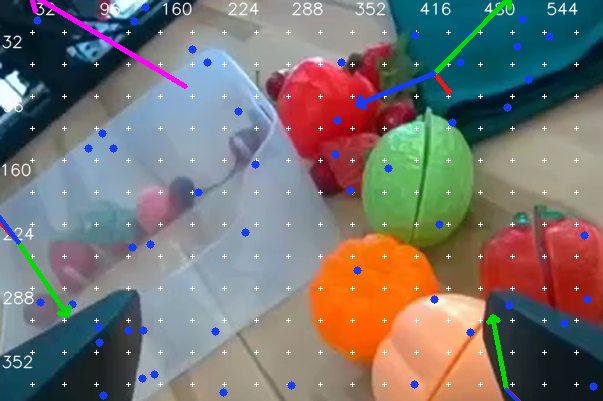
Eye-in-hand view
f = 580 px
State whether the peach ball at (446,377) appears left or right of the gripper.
right
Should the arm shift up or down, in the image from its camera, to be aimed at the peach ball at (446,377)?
down
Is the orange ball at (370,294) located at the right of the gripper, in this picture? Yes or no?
yes
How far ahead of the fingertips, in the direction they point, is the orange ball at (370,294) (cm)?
10.2 centimeters
